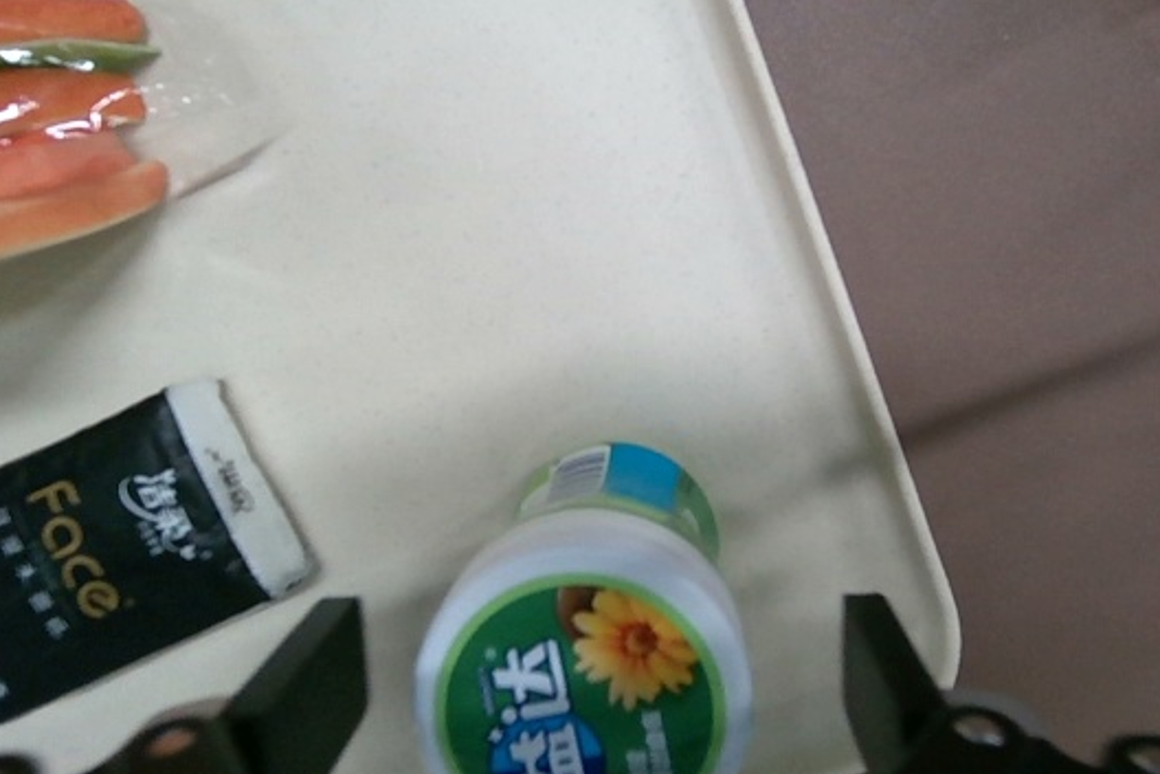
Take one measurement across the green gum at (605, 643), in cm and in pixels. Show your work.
Actual size ≈ 5.2 cm
Edges: (425, 643), (741, 643)
Size in pixels = 741 − 425 = 316 px
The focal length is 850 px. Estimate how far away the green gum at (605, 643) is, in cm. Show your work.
Depth = focal length × actual size / size in pixels = 850 × 5.2 / 316 = 14.0 cm
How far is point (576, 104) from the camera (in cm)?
20.6
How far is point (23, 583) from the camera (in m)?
0.186
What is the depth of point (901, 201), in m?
0.208
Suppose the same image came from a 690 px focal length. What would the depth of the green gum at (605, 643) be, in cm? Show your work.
Depth = focal length × actual size / size in pixels = 690 × 5.2 / 316 = 11.4 cm
